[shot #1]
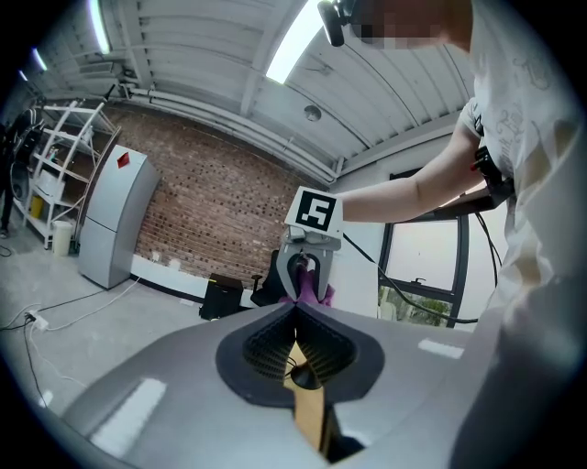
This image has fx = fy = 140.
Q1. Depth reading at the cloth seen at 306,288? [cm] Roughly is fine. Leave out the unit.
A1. 23

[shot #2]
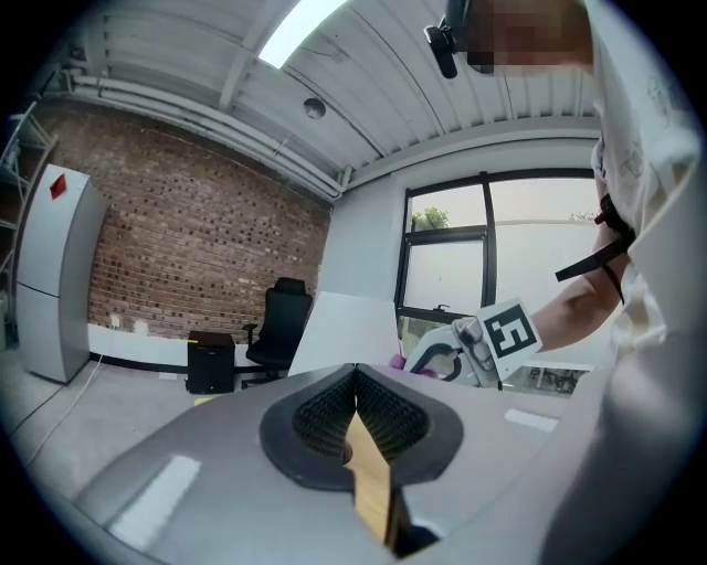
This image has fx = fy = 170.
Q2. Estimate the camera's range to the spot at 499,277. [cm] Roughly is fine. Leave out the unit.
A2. 119

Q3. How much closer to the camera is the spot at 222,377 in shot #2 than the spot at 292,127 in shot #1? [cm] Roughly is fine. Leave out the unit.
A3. 74

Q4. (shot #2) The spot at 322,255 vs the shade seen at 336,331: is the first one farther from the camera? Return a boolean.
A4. true

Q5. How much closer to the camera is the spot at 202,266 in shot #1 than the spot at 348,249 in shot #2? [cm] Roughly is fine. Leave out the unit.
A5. 44

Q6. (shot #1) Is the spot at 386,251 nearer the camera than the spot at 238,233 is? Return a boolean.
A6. true

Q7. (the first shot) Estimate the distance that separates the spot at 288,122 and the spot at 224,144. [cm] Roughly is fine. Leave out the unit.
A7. 105

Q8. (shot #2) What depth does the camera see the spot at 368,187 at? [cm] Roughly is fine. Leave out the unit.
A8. 212

